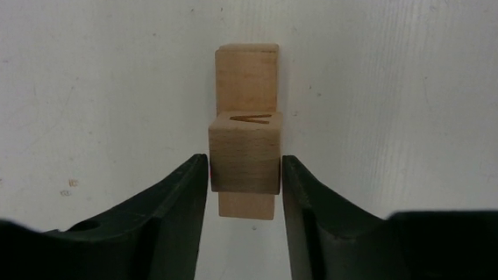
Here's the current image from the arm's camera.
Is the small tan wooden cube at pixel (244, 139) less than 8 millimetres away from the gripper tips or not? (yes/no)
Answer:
No
